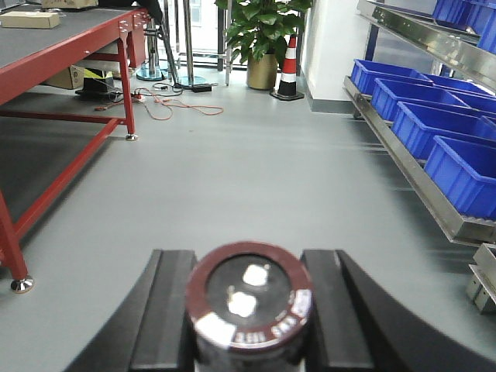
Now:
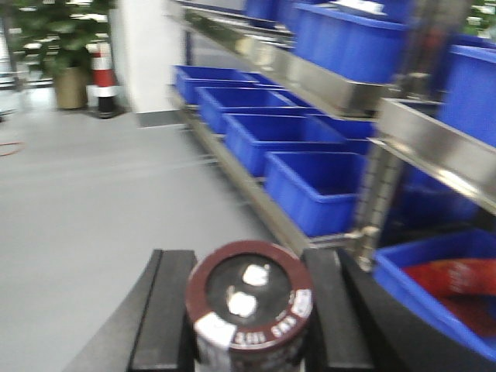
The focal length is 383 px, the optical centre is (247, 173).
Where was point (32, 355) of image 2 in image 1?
[107, 276]
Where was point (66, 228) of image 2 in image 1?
[132, 186]
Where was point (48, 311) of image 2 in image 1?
[119, 246]
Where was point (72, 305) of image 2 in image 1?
[138, 243]
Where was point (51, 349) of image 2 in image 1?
[122, 273]
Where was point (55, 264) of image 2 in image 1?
[124, 212]
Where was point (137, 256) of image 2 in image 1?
[190, 212]
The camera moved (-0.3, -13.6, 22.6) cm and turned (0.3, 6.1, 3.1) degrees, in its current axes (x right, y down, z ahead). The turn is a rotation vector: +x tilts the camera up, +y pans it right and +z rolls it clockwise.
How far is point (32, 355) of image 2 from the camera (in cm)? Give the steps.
In image 1: (107, 276)
Lens distortion: small
Without the rotation = (107, 276) rotated by (-0.3, -6.1, -3.1) degrees = (65, 292)
Disparity in y = 292 - 355 = -63 px
Pixels from centre = 292 - 173 = 119 px
Depth = (focal length × move down - pixels from centre × move ahead) / disparity = (383 × (-13.6) - 119 × 22.6) / (-63) = (-5208.8 - 2689.4) / (-63) = -7898.2 / (-63) = 125.4 cm
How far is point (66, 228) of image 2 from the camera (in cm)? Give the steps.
In image 1: (132, 186)
Lens distortion: small
Without the rotation = (132, 186) rotated by (-0.3, -6.1, -3.1) degrees = (87, 196)
Disparity in y = 196 - 228 = -32 px
Pixels from centre = 196 - 173 = 23 px
Depth = (focal length × move down - pixels from centre × move ahead) / disparity = (383 × (-13.6) - 23 × 22.6) / (-32) = (-5208.8 - 519.8) / (-32) = -5728.6 / (-32) = 179.0 cm
